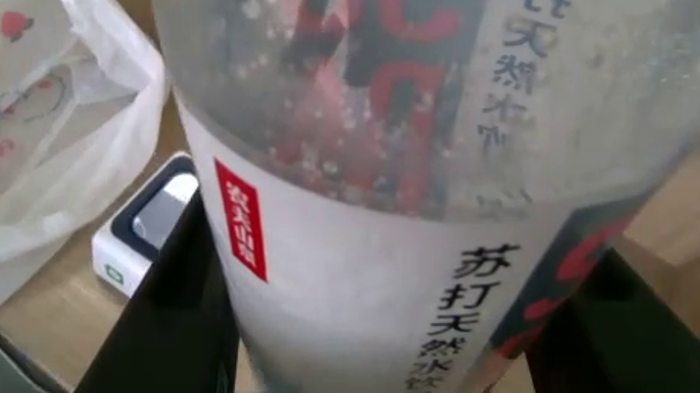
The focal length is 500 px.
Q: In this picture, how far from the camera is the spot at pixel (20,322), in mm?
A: About 378 mm
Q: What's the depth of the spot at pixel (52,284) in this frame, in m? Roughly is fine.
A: About 0.40 m
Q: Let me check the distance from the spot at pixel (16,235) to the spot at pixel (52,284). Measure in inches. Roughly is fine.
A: About 2 in
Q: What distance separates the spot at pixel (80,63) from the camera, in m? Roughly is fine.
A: About 0.52 m
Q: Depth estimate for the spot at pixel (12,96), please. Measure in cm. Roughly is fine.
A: About 48 cm
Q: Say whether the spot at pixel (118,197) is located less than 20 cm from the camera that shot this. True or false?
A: False
